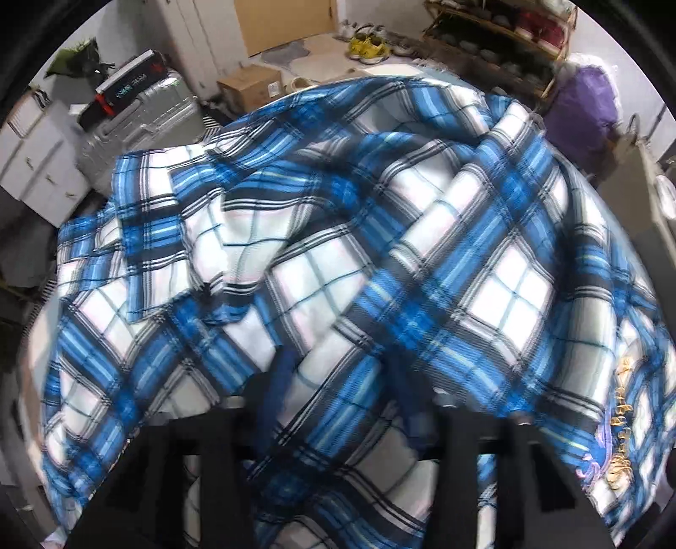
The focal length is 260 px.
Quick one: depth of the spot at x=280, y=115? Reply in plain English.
Roughly 15.8 centimeters.
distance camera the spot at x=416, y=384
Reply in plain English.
That's 8.6 centimeters.
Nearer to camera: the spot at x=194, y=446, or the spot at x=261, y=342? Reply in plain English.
It's the spot at x=194, y=446.
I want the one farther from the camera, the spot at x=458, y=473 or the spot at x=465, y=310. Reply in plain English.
The spot at x=465, y=310 lies farther out.
